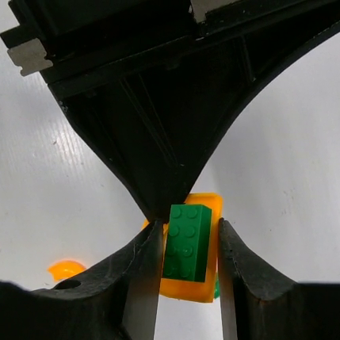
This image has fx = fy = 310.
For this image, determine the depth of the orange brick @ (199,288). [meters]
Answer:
From the viewpoint of this photo, the orange brick @ (199,288) is 0.133 m away.
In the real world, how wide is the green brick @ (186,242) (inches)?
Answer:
The green brick @ (186,242) is roughly 0.7 in across.
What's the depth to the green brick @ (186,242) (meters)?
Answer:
The distance between the lens and the green brick @ (186,242) is 0.130 m.
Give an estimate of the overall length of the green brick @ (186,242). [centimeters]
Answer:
Based on the photo, the length of the green brick @ (186,242) is estimated at 3.1 cm.
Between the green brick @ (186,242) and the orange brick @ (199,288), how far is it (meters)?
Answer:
The distance separating the orange brick @ (199,288) and the green brick @ (186,242) is roughly 0.021 m.
